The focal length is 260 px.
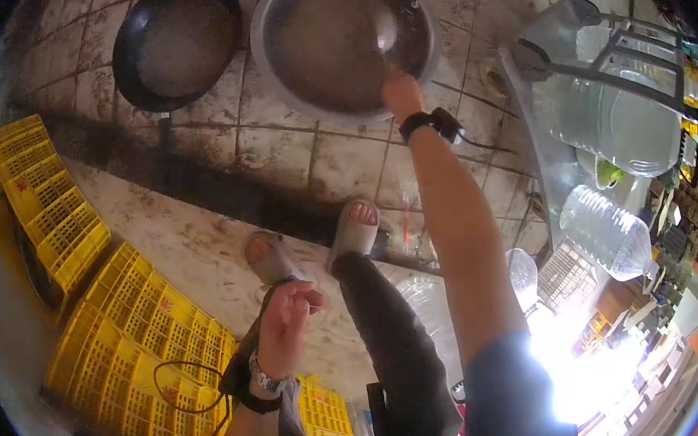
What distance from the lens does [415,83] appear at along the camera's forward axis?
1.317ft

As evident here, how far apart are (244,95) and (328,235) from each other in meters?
0.460

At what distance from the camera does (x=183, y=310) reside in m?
0.686

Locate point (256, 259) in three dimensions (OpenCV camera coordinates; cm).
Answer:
(-26.3, 12.0, 69.9)

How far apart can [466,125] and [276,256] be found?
70.6 centimetres

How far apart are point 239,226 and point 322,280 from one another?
32.9cm

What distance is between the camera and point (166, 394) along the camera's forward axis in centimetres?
43.6

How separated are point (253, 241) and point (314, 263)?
0.209m

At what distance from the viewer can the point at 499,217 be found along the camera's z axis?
94.1 centimetres

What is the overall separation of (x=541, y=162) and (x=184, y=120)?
101.0cm

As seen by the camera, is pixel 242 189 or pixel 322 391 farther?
pixel 322 391

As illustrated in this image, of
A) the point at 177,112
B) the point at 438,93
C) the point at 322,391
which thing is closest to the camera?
the point at 177,112

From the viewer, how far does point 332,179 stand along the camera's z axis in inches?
27.94

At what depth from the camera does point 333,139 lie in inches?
26.00

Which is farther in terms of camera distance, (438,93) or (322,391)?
(322,391)

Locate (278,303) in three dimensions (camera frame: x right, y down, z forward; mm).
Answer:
(-90, 109, 308)

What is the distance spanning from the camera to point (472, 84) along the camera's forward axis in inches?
26.00

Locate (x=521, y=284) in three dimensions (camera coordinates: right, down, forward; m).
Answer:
(0.452, 0.174, 0.548)

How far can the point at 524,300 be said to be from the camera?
0.536 metres

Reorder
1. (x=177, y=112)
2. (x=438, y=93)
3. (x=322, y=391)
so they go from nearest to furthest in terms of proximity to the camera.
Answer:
(x=177, y=112)
(x=438, y=93)
(x=322, y=391)

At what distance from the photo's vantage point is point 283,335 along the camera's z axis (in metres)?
0.278

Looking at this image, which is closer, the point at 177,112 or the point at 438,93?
the point at 177,112

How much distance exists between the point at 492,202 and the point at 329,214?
62.8cm
